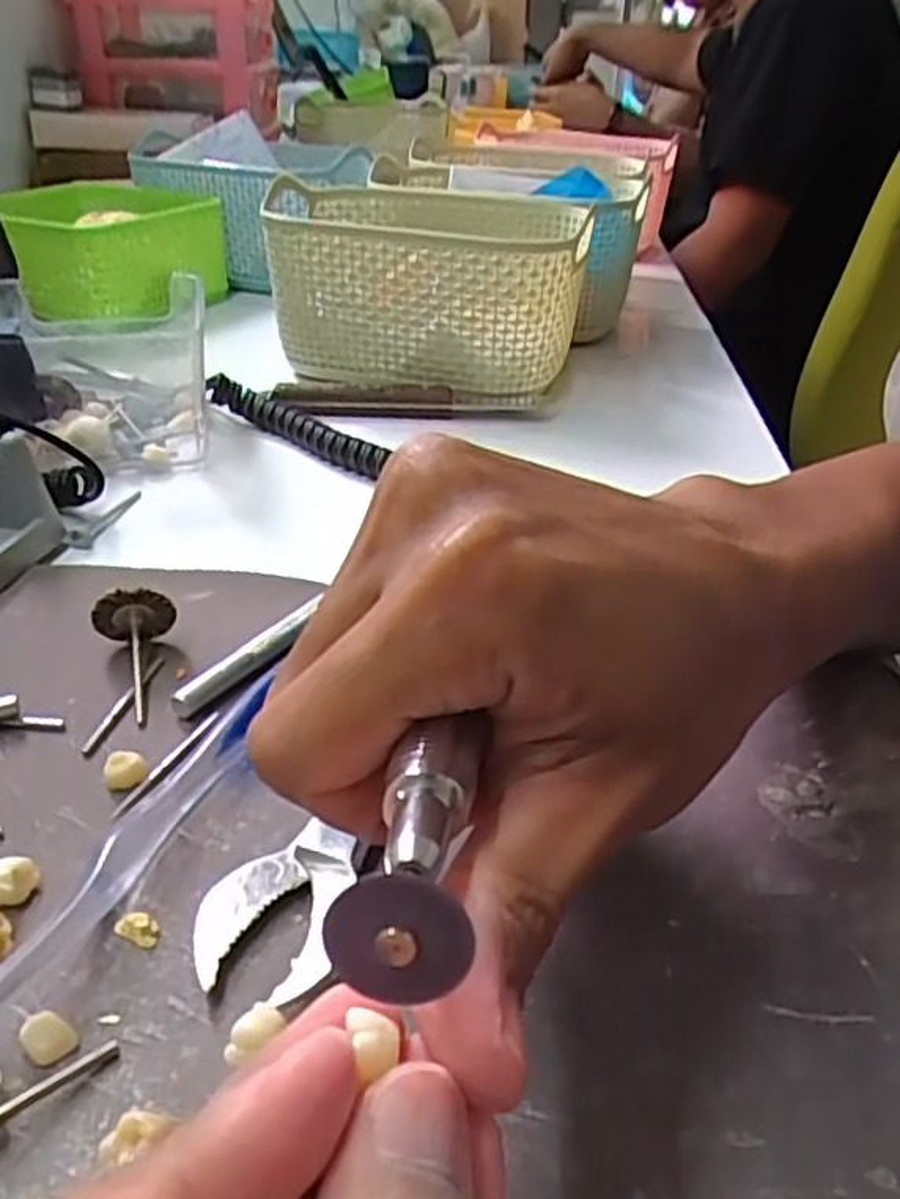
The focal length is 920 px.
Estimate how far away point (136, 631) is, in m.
0.258
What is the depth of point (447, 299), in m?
0.471
